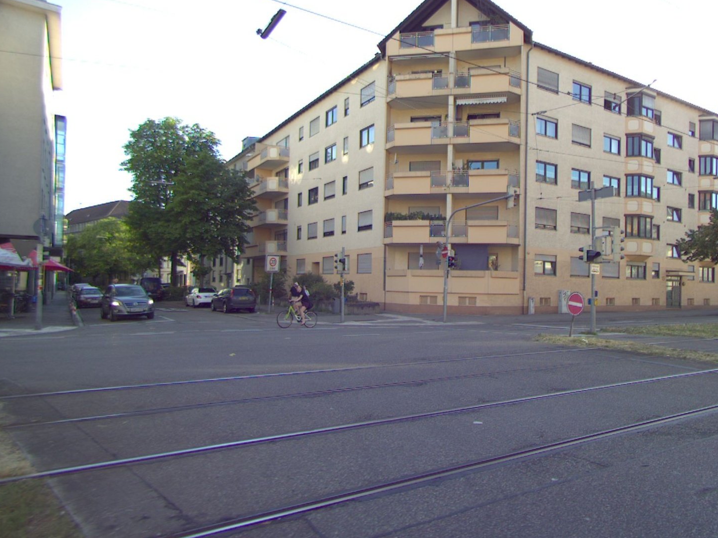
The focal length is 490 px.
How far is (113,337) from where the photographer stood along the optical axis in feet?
45.3

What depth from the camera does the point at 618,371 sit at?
7.95 metres

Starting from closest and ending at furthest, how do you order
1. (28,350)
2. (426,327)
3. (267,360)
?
(267,360) < (28,350) < (426,327)

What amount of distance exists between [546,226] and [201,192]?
2679 centimetres

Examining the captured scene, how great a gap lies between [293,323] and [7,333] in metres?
8.85

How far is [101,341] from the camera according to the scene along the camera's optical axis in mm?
12906

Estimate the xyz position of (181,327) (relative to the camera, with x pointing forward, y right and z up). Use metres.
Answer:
(17.51, -6.11, -1.93)

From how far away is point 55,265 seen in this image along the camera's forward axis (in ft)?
84.2

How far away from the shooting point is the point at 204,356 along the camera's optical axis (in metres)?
9.55

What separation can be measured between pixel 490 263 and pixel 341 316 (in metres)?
9.62

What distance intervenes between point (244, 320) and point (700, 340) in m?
16.5

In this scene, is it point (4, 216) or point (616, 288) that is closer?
point (4, 216)

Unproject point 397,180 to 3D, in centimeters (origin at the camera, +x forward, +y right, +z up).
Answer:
(2883, 229, 498)

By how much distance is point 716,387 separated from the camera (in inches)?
263

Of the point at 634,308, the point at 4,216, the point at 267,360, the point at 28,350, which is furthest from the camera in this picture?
the point at 634,308

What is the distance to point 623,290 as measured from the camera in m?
33.5

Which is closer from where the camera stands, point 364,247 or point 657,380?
point 657,380

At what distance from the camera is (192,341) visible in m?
12.6

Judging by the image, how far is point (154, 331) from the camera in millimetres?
15624

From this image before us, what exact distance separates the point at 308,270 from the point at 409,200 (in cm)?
929

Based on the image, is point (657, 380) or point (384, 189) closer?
point (657, 380)

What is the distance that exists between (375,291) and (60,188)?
139ft

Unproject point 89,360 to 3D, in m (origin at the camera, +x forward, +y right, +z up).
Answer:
(9.26, -4.84, -1.59)
